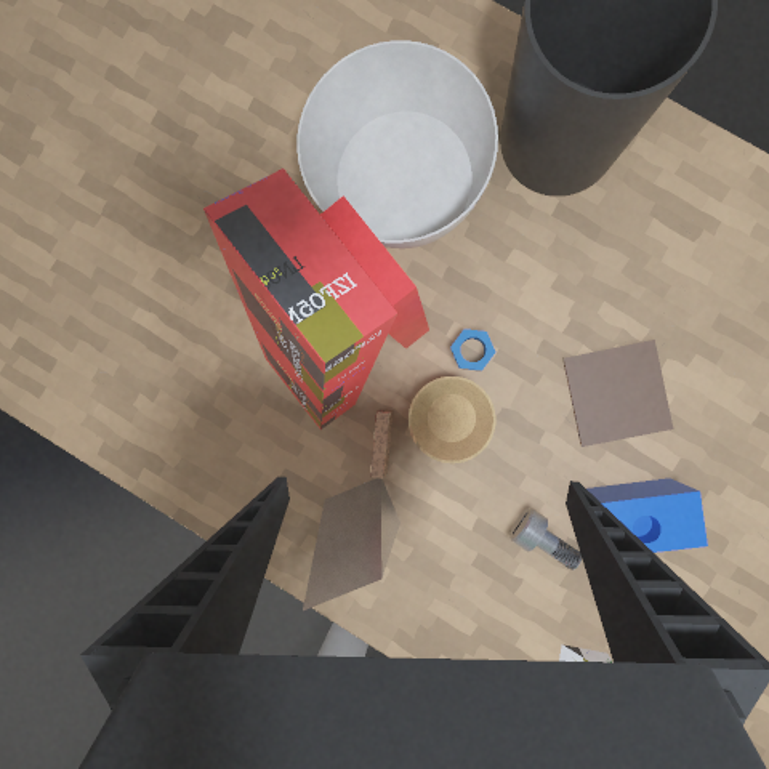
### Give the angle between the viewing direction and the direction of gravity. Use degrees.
8 deg

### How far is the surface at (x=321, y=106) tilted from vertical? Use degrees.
10 deg

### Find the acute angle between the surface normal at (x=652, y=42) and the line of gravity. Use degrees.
89 deg

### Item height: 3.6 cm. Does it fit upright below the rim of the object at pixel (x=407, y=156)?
yes

